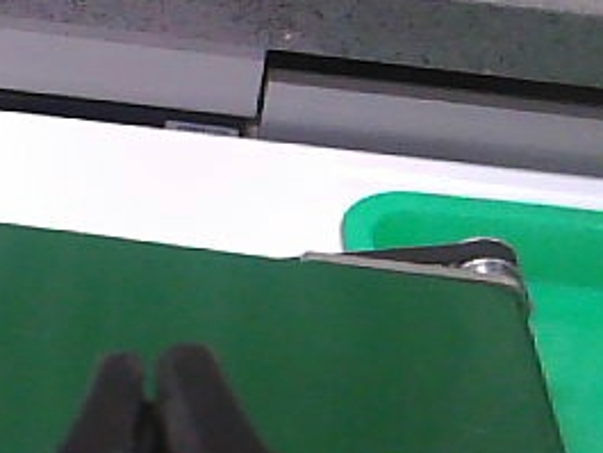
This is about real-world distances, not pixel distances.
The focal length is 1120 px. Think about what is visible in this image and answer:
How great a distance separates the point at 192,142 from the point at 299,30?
0.267 feet

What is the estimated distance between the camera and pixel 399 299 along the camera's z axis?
0.39 metres

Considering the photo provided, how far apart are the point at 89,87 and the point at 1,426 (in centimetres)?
29.3

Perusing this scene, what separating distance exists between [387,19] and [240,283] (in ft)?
0.70

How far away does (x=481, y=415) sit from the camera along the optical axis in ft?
1.16

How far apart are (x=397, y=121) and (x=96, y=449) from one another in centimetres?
52.2

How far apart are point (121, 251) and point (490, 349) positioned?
0.413 feet

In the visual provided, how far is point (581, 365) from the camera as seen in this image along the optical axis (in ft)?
1.61

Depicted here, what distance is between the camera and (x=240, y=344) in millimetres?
360

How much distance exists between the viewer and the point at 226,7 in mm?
541

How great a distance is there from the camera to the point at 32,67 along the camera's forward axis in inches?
22.38

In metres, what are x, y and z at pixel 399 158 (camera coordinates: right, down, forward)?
(0.051, -0.036, 0.604)

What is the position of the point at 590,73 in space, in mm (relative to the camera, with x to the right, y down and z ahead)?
(140, -76, 571)

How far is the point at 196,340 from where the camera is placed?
0.36 metres

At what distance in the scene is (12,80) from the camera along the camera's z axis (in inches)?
22.55

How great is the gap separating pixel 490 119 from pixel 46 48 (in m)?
0.23

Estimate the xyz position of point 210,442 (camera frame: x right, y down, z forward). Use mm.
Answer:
(-8, 18, 93)

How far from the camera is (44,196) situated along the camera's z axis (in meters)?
0.52
